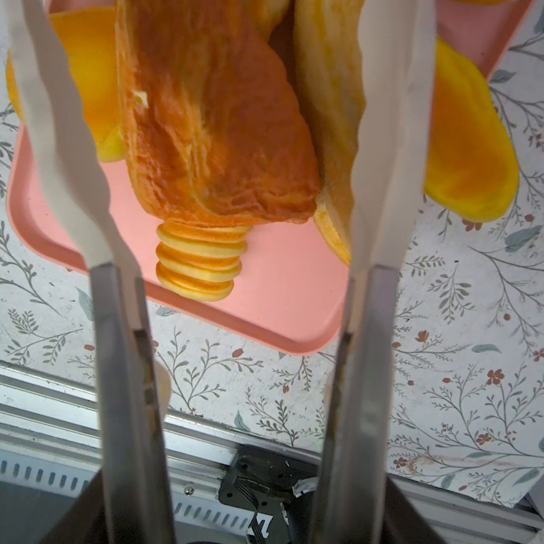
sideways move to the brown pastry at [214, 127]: left: 1.0 centimetres
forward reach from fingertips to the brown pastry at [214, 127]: 8.6 centimetres
